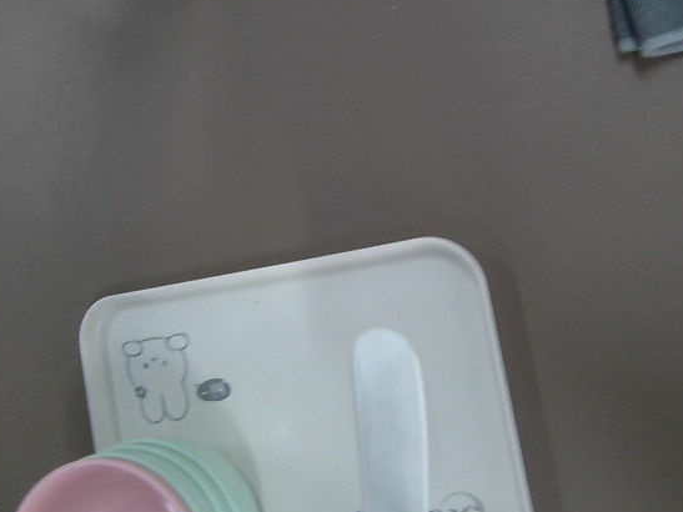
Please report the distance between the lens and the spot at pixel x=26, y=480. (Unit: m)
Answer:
0.455
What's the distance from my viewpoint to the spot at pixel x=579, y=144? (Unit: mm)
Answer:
321
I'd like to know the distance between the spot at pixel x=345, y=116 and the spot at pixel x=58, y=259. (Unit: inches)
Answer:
10.0
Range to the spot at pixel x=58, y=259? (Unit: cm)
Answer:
44.8
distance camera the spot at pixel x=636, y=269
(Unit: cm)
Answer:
31.5
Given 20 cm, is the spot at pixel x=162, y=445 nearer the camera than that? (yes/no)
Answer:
no
